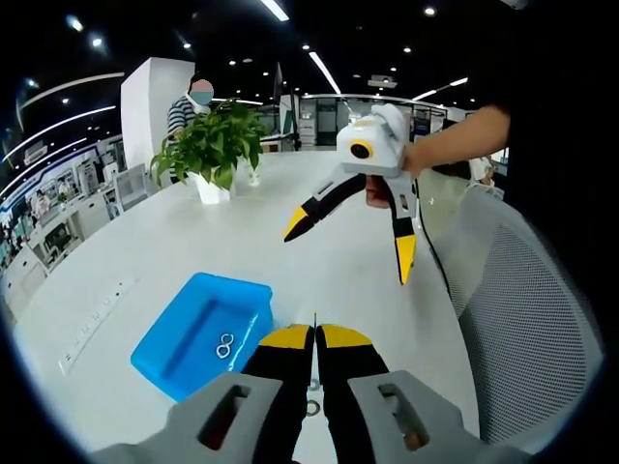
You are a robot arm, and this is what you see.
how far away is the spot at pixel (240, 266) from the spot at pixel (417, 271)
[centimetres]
31.6 centimetres
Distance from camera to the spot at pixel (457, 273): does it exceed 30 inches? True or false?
false
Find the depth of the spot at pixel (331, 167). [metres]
1.048 metres
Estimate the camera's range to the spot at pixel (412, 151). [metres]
0.245 metres
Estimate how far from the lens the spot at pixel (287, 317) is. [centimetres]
25.4 centimetres
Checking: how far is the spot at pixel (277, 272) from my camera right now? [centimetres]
33.7 centimetres
